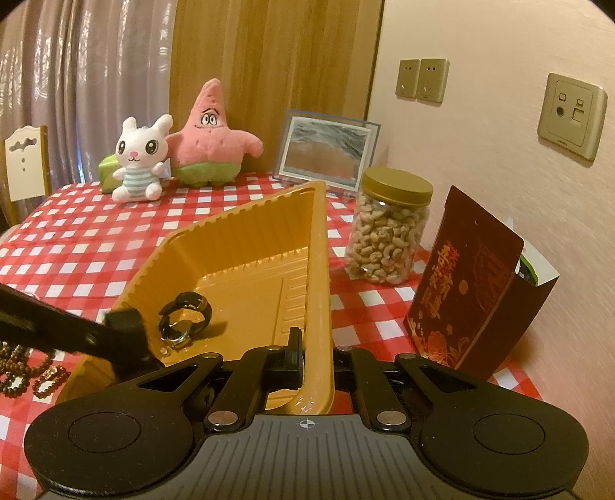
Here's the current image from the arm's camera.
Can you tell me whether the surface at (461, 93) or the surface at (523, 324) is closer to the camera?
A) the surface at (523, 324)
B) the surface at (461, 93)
A
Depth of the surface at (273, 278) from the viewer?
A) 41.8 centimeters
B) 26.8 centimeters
B
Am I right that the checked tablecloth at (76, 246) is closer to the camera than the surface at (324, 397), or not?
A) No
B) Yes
A
